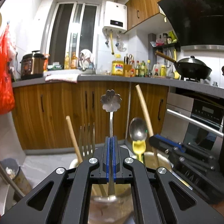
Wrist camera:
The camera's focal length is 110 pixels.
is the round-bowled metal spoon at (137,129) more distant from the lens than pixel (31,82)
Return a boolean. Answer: False
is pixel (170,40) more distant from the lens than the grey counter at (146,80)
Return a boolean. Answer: True
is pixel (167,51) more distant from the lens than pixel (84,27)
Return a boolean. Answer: False
